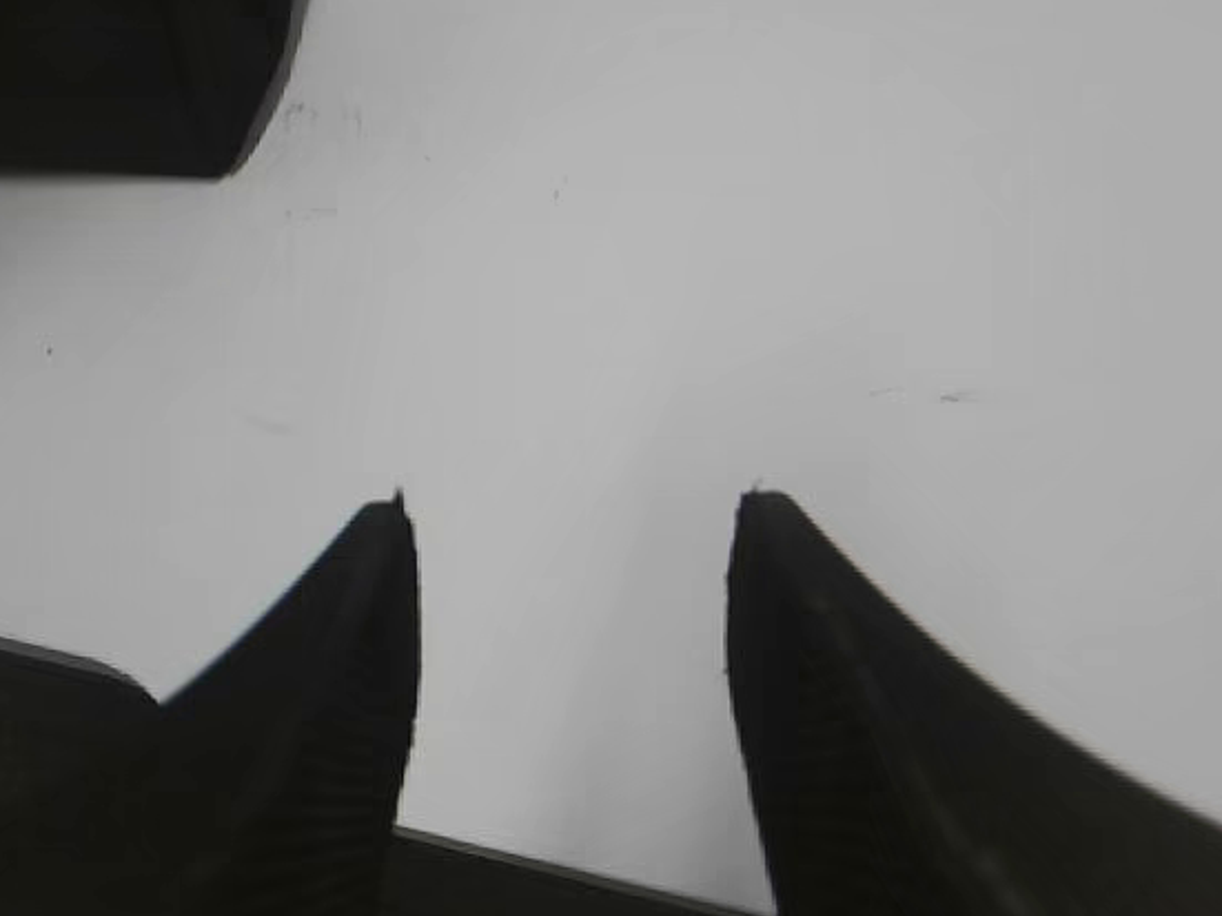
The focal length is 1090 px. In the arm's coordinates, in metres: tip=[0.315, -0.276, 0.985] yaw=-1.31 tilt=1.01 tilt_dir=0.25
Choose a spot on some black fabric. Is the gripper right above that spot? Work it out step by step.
Black fabric: at (109, 29)
Where the gripper would land: (556, 886)
Offset right in the picture ≈ -0.153 m
Offset up in the picture ≈ 0.262 m
Picture right, in the arm's axes = (cos(yaw), sin(yaw)) = (cos(-1.31), sin(-1.31)) = (0.258, -0.966)
Picture up, in the arm's axes = (-sin(yaw), cos(yaw)) = (0.966, 0.258)
Move = offset right × picture right + offset up × picture up = -0.153 × (0.258, -0.966) + 0.262 × (0.966, 0.258) = (0.214, 0.215) m
Goal = tip + move = (0.315, -0.276) + (0.214, 0.215) = (0.529, -0.061) m
Length of the move = √(0.214² + 0.215²) = 0.303 m
Lined up (within 0.02 m)? 0.303 ≥ 0.02, so no
